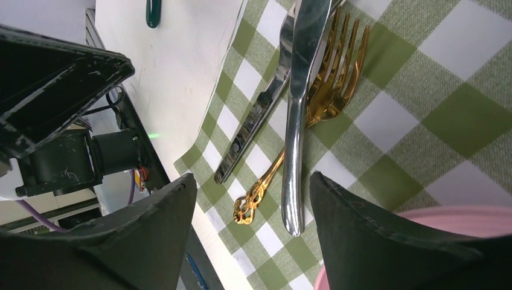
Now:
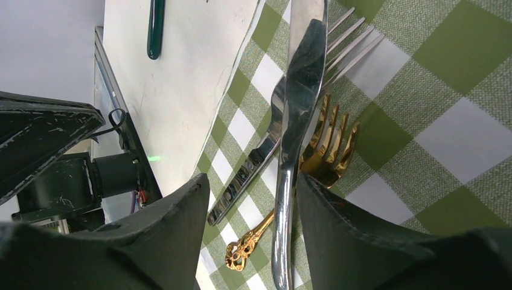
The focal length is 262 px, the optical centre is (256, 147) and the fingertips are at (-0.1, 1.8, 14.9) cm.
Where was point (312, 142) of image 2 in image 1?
[319, 75]
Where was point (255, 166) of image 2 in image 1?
[264, 109]
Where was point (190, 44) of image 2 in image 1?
[191, 6]
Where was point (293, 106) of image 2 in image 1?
[299, 42]
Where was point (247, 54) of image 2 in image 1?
[251, 1]
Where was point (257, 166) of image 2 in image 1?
[266, 108]
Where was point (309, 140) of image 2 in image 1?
[316, 74]
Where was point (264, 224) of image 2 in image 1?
[274, 167]
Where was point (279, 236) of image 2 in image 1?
[289, 176]
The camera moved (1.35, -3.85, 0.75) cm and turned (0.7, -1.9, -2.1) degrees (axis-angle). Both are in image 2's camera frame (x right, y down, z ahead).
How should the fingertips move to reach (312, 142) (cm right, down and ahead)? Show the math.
In image 1: (319, 75)
Lens distortion: small
Without the rotation = (319, 75) rotated by (-0.7, 1.9, 2.1) degrees = (331, 80)
Shift in y = 80 - 142 = -62 px
Pixels from centre = 80 - 147 = -67 px
Depth = (focal length * move down - pixels from centre * move ahead) / shift = (262 * (-3.85) - (-67) * 0.75) / (-62) = (-1008.7 - (-50.25)) / (-62) = -958.45 / (-62) = 15.5 cm
Right of the camera = (x - centre x) * depth / focal length = (312 - 256) * 15.5 / 262 = 3.3 cm
Down from the camera = (y - centre y) * depth / focal length = (142 - 147) * 15.5 / 262 = -0.3 cm
From the fingertips = (right, down, depth) - fingertips = (3.3, -0.3, 15.5) - (-0.1, 1.8, 14.9) = (3.4, -2.1, 0.6) cm
If I closed now, would that point be between the fingertips? no
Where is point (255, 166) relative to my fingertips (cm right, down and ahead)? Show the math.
In image 1: (264, 109)
Lens distortion: small
Without the rotation = (264, 109) rotated by (-0.7, 1.9, 2.1) degrees = (274, 113)
Shift in y = 113 - 166 = -53 px
Pixels from centre = 113 - 147 = -34 px
Depth = (focal length * move down - pixels from centre * move ahead) / shift = (262 * (-3.85) - (-34) * 0.75) / (-53) = (-1008.7 - (-25.5)) / (-53) = -983.2 / (-53) = 18.6 cm
Right of the camera = (x - centre x) * depth / focal length = (255 - 256) * 18.6 / 262 = -0.1 cm
Down from the camera = (y - centre y) * depth / focal length = (166 - 147) * 18.6 / 262 = 1.3 cm
From the fingertips = (right, down, depth) - fingertips = (-0.1, 1.3, 18.6) - (-0.1, 1.8, 14.9) = (0.0, -0.5, 3.7) cm
If I closed now, would that point be between the fingertips? no
